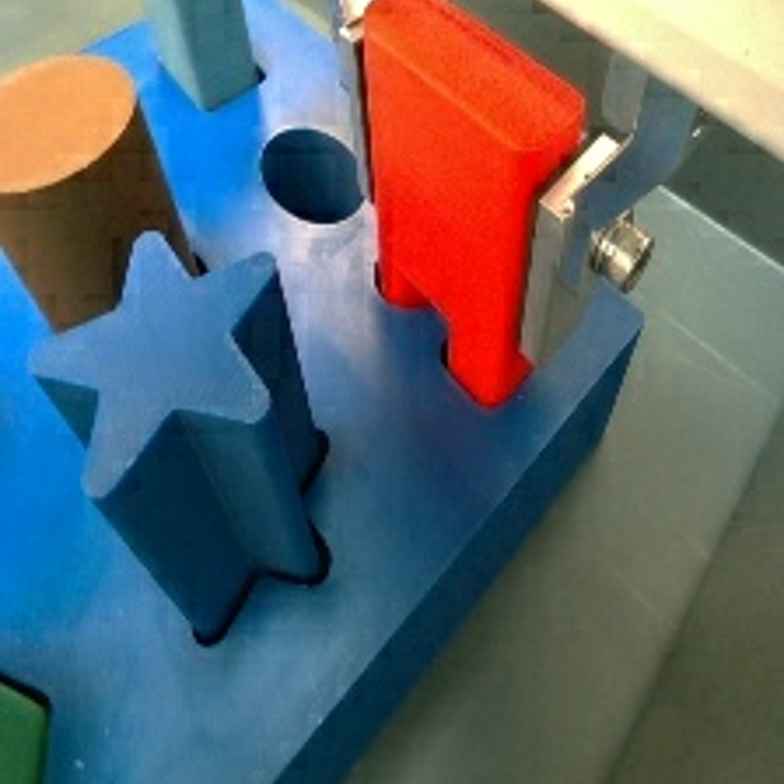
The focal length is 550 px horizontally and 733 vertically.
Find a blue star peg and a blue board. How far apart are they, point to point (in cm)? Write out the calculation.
Blue star peg: pixel (187, 400), depth ≈ 9.2 cm
Blue board: pixel (425, 495), depth ≈ 13.6 cm
Difference in the image plane ≈ 4.5 cm
Depth difference = 13.6 − 9.2 = 4.4 cm
Straight-line distance = √(difference in the image plane² + depth difference²) = √(4.5² + 4.4²) = 6.3 cm
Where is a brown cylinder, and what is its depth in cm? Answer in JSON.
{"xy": [82, 176], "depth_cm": 11.8}
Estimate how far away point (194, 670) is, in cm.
11.4
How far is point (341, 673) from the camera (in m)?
0.12
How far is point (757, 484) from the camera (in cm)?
18.6
